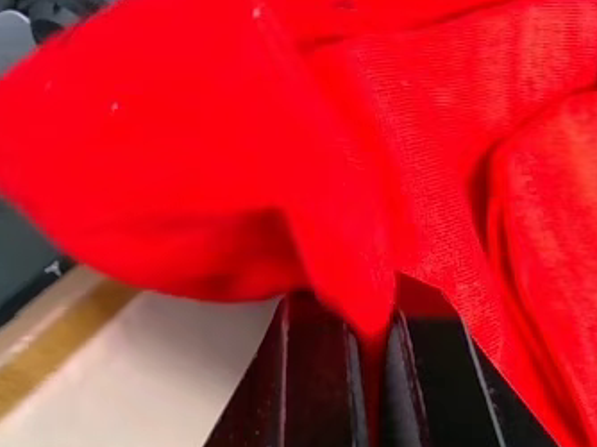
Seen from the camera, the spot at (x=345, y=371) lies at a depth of seven centimetres.
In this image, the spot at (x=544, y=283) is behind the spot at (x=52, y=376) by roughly three centimetres.
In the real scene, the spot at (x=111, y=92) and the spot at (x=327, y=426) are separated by four centimetres, point to point.
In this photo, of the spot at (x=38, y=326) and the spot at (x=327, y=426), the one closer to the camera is the spot at (x=327, y=426).
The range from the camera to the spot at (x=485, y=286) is twelve centimetres.
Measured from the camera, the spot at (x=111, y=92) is eight centimetres away.
